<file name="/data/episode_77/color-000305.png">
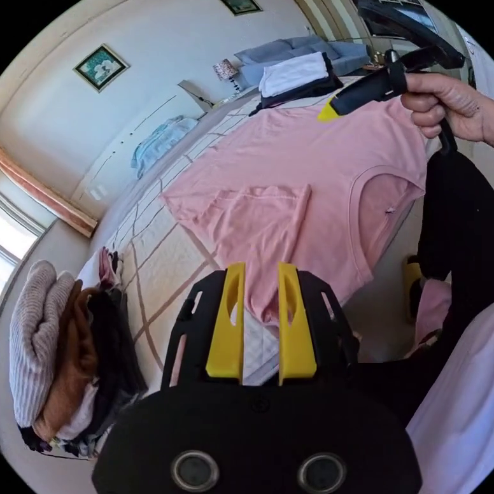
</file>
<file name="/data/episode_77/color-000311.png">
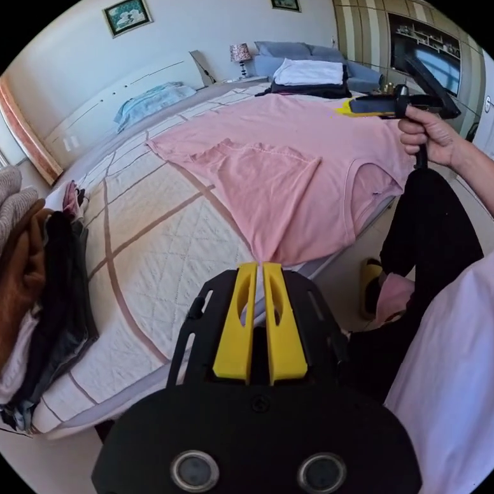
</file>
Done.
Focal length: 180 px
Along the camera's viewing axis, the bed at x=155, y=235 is 28 cm out.
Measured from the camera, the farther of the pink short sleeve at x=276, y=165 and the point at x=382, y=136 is the point at x=382, y=136.
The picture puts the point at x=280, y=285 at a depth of 10 cm.
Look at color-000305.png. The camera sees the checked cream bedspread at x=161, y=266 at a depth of 41 cm.
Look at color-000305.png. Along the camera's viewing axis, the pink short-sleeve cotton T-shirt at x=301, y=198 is 29 cm out.
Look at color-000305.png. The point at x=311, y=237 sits 26 cm from the camera.
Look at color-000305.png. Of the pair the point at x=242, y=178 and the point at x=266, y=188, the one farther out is the point at x=242, y=178.
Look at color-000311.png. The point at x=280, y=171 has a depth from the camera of 30 cm.
